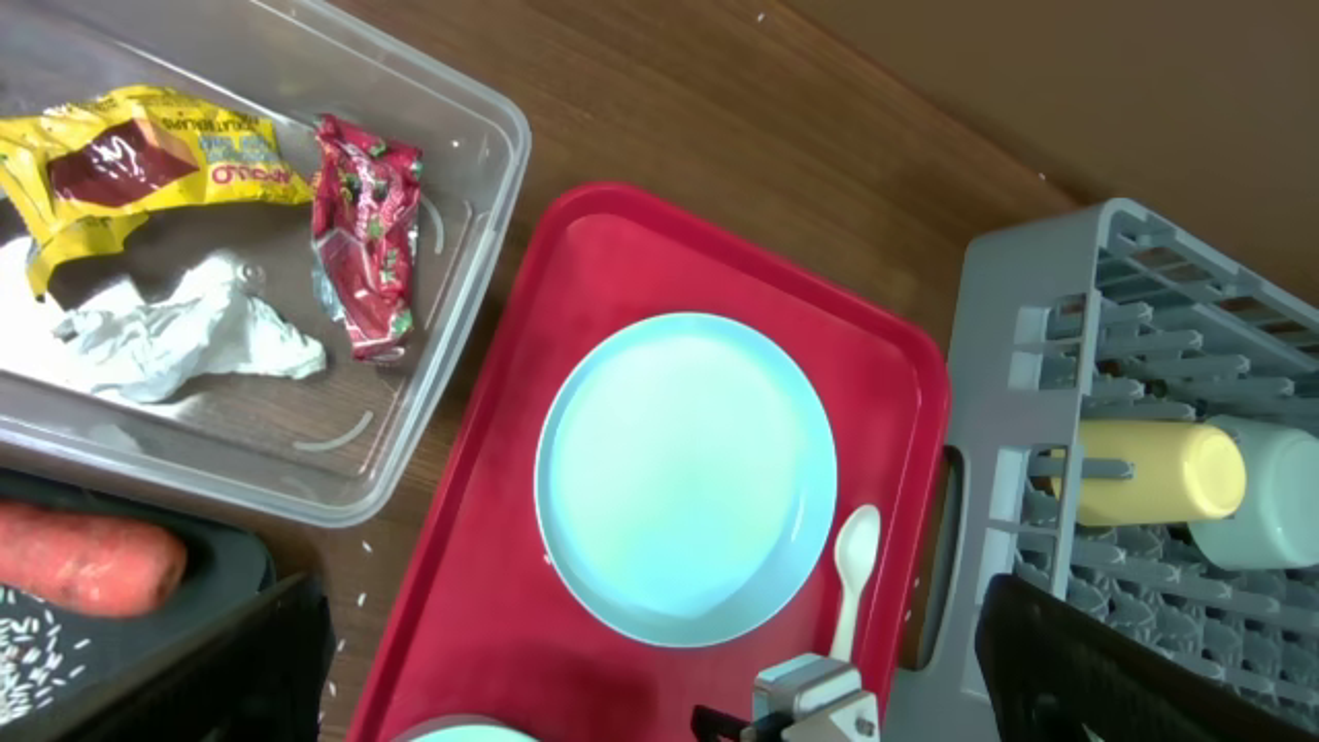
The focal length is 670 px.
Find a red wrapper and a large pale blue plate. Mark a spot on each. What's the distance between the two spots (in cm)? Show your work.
Red wrapper: at (367, 229), depth ≈ 32.8 cm
Large pale blue plate: at (685, 479), depth ≈ 39.2 cm
Difference in the image plane ≈ 20.7 cm
Depth difference = 39.2 - 32.8 = 6.4 cm
Total distance = √(difference in the image plane² + depth difference²) = √(20.7² + 6.4²) = 21.7 cm
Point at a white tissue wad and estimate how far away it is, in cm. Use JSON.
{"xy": [176, 341], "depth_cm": 29.5}
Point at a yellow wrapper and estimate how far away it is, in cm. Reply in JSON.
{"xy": [145, 165], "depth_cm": 26.9}
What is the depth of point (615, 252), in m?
0.394
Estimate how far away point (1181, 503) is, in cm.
40.2
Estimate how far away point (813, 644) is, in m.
0.413
